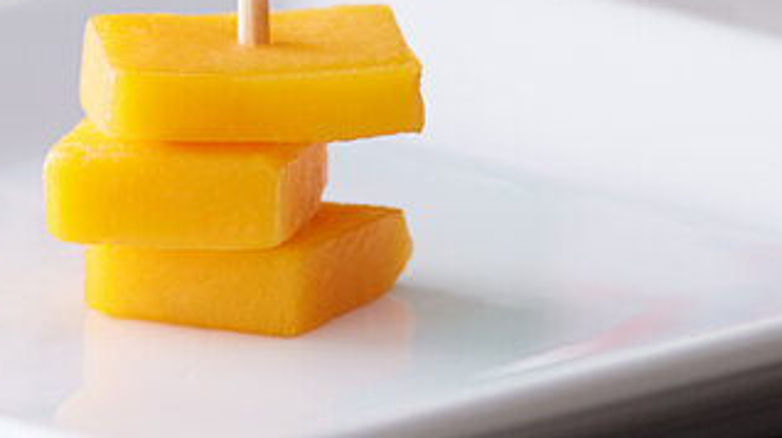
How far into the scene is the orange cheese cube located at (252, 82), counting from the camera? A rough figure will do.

About 10 in from the camera.

